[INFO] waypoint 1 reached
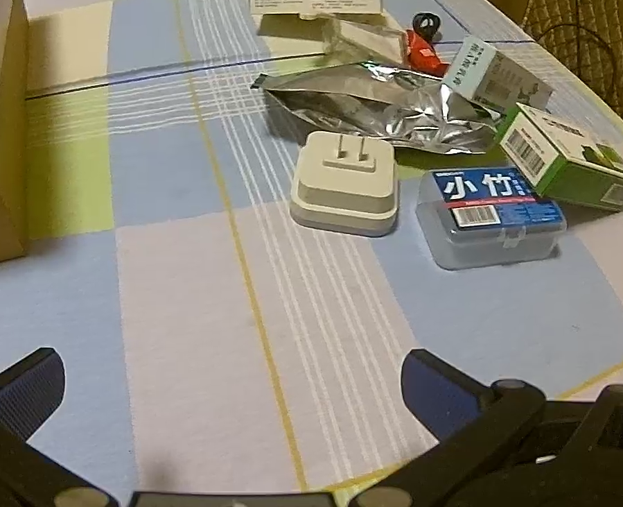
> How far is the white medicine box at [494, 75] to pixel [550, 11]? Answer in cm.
80.0
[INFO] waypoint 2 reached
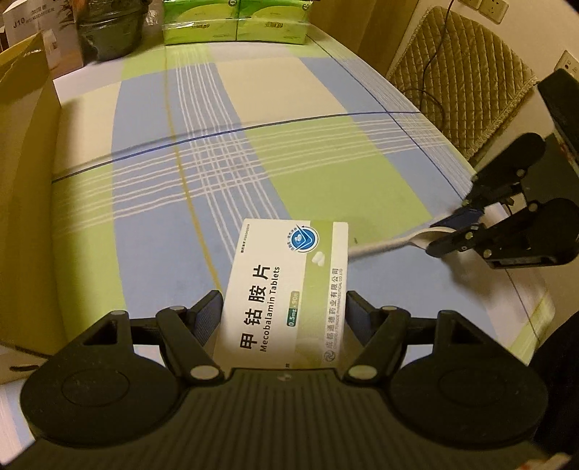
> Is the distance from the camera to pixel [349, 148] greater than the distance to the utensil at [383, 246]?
Yes.
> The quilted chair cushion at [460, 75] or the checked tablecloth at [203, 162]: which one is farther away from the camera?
quilted chair cushion
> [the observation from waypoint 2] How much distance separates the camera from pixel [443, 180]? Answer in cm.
30.3
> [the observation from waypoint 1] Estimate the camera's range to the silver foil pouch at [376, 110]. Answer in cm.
34.9
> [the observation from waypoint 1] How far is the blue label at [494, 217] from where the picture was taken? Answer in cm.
28.8
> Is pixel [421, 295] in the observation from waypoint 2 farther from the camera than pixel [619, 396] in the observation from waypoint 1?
Yes.
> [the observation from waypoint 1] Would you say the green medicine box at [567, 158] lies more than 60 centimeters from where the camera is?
No.
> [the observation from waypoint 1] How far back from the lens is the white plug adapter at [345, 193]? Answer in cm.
29.8
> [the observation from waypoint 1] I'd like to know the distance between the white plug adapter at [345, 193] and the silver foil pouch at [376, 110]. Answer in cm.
8.6
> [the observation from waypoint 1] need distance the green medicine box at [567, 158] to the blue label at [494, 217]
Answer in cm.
5.8
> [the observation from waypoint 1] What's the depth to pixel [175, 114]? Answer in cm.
38.2
